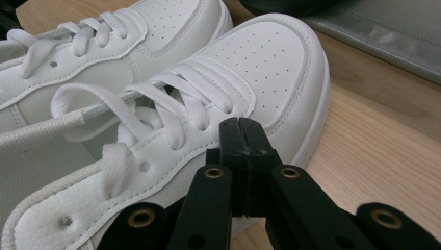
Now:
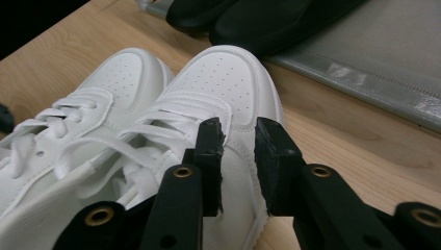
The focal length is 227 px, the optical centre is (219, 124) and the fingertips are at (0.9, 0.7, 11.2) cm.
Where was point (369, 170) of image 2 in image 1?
[411, 148]
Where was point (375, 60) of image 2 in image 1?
[431, 25]
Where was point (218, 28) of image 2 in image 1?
out of view
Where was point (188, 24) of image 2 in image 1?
out of view
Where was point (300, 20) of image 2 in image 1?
out of view
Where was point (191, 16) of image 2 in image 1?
out of view
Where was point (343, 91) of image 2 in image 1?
[387, 59]
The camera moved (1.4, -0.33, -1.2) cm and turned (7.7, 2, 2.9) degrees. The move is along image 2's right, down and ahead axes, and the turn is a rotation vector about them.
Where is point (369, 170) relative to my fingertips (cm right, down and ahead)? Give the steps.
Same point in image 1: (411, 148)
Lens distortion: small
Corrected for the turn = (411, 148) rotated by (-7.7, -2, -2.9) degrees = (403, 169)
Shift in x = 403 - 369 = 34 px
Pixels from centre = 403 - 219 = 184 px
Depth = (focal length * move right - pixels from centre * move ahead) / shift = (227 * 1.4 - 184 * (-1.2)) / 34 = (317.8 - (-220.8)) / 34 = 538.6 / 34 = 15.8 cm
Right of the camera = (x - centre x) * depth / focal length = (369 - 219) * 15.8 / 227 = 10.4 cm
Down from the camera = (y - centre y) * depth / focal length = (170 - 124) * 15.8 / 227 = 3.2 cm
From the fingertips = (right, down, depth) - fingertips = (10.4, 3.2, 15.8) - (0.9, 0.7, 11.2) = (9.5, 2.5, 4.6) cm
Between the fingers? no
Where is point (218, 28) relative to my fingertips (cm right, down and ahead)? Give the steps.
Same point in image 1: out of view, so can't triangulate
Depth by eye: about 23.2 cm
Right of the camera = (x - centre x) * depth / focal length = (218 - 219) * 23.2 / 227 = -0.1 cm
Down from the camera = (y - centre y) * depth / focal length = (28 - 124) * 23.2 / 227 = -9.8 cm
From the fingertips = (right, down, depth) - fingertips = (-0.1, -9.8, 23.2) - (0.9, 0.7, 11.2) = (-1.0, -10.5, 12.0) cm
Between the fingers? no
